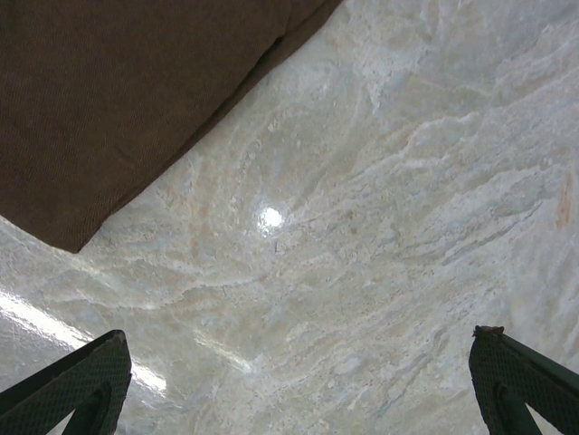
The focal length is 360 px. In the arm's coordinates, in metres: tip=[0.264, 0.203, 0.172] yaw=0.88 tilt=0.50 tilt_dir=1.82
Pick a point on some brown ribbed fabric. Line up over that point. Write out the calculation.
Brown ribbed fabric: pixel (113, 85)
Where the gripper would land: (224, 256)
Gap right in the image ≈ -0.068 m
Gap up in the image ≈ 0.109 m
Image right, in the arm's axes = (cos(yaw), sin(yaw)) = (cos(0.88), sin(0.88)) = (0.637, 0.771)
Image up, in the arm's axes = (-sin(yaw), cos(yaw)) = (-0.771, 0.637)
Move = gap right × image right + gap up × image up = -0.068 × (0.637, 0.771) + 0.109 × (-0.771, 0.637) = (-0.127, 0.017) m
New position = tip + move = (0.264, 0.203) + (-0.127, 0.017) = (0.137, 0.220) m
Length of the move = √((-0.127)² + 0.017²) = 0.128 m
Lined up already (within 0.02 m)? 0.128 ≥ 0.02, so no
